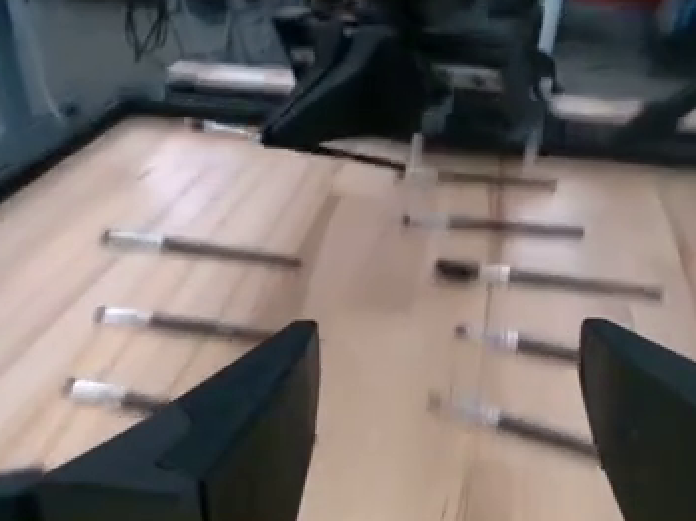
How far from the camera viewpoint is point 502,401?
33.7 centimetres

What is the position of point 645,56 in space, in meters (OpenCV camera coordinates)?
(1.648, -1.132, 3.401)

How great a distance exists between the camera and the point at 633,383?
83mm

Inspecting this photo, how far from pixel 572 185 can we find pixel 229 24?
7.604 feet

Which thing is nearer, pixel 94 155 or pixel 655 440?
pixel 655 440

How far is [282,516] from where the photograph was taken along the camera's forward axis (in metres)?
0.085

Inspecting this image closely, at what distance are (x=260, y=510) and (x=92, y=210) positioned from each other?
478mm

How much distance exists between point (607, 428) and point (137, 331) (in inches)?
13.29

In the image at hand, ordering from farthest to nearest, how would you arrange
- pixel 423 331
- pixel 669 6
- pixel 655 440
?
pixel 669 6
pixel 423 331
pixel 655 440

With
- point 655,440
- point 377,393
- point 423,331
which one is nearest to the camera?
point 655,440

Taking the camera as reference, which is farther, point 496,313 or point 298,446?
point 496,313

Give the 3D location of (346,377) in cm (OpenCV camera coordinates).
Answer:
(0.0, 6.4, 35.5)

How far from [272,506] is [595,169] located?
55.6 centimetres

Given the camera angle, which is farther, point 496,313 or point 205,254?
point 205,254

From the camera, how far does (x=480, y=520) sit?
27.9cm

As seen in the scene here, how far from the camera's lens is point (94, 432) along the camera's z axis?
0.325 meters

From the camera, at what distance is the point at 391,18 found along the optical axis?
1.016ft

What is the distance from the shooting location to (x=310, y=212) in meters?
0.506

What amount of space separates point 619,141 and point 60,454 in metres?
0.508

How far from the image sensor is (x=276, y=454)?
0.082 meters

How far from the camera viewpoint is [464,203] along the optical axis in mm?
517

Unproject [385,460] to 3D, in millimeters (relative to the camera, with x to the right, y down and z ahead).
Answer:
(18, 95, 307)

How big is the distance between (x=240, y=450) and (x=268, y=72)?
0.744 meters
